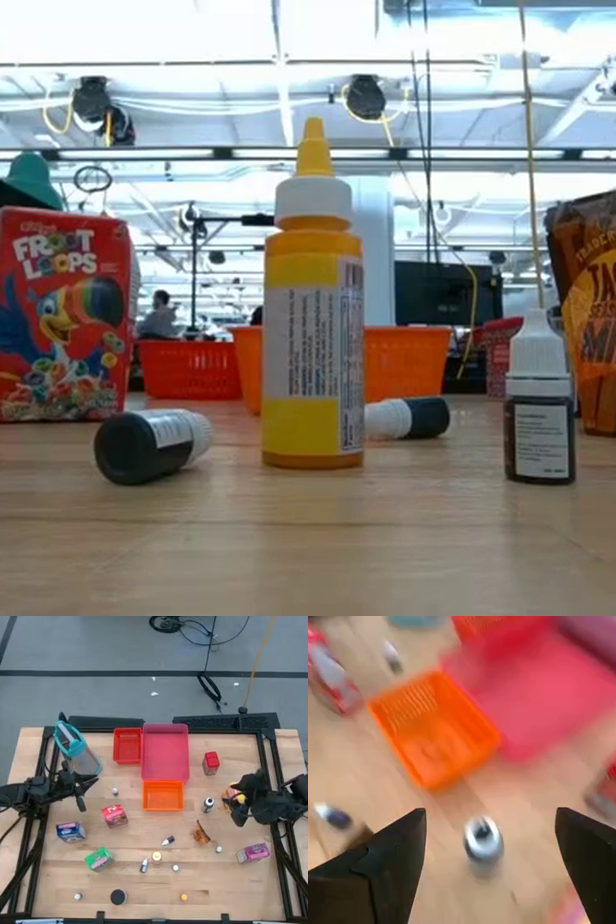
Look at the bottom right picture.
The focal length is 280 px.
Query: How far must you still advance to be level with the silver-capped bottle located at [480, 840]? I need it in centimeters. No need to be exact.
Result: 10
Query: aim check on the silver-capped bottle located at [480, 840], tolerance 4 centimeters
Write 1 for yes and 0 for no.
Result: 0
